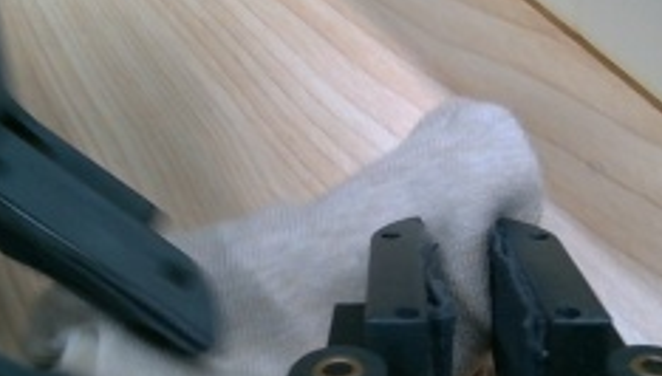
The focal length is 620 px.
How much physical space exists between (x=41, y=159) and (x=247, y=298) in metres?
0.034

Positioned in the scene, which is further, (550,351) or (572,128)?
(572,128)

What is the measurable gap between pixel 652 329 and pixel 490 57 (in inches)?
3.29

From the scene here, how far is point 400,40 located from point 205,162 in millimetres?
63

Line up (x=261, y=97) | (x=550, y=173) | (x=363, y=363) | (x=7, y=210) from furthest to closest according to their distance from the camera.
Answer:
1. (x=261, y=97)
2. (x=550, y=173)
3. (x=7, y=210)
4. (x=363, y=363)

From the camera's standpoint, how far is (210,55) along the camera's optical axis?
0.183 metres

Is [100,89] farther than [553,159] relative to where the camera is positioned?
Yes

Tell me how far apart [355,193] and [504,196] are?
2.4 centimetres

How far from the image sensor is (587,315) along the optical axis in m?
0.068

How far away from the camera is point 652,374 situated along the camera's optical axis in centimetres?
6.1

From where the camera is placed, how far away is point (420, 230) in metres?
0.091

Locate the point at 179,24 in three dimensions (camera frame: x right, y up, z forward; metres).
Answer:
(-0.044, 0.048, 0.193)

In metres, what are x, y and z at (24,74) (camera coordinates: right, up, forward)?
(-0.087, 0.032, 0.190)

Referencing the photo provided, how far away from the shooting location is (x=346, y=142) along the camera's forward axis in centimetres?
15.6

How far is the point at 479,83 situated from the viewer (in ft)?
0.528

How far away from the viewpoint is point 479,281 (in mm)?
92

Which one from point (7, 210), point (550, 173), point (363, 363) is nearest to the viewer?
point (363, 363)

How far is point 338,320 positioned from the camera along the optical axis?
7.9 centimetres

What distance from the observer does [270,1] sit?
19.3 centimetres

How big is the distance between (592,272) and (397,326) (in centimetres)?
7.5

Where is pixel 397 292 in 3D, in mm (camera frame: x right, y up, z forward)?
(8, -13, 74)

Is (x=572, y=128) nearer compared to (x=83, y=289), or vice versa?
(x=83, y=289)
